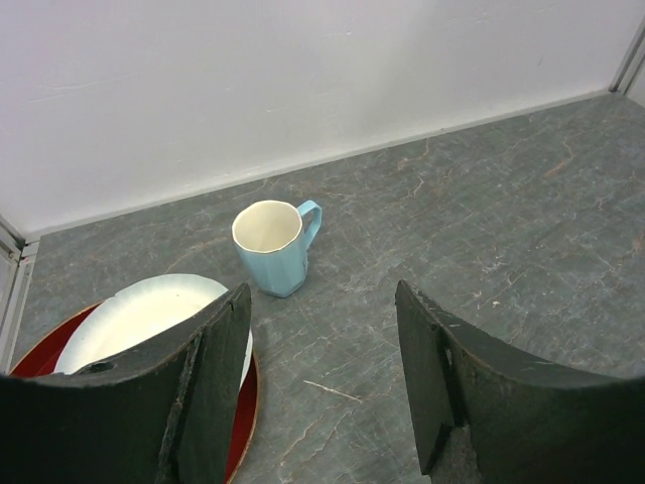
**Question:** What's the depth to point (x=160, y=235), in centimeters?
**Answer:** About 61.4 cm from the camera.

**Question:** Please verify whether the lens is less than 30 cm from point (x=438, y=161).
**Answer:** no

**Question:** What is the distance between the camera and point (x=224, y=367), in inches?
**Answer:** That's 4.3 in.

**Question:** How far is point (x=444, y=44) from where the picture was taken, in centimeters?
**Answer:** Roughly 64.8 cm from the viewpoint.

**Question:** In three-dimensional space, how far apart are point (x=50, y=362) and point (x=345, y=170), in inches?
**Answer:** Around 19.6 in, point to point.

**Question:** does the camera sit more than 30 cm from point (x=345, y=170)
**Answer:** yes

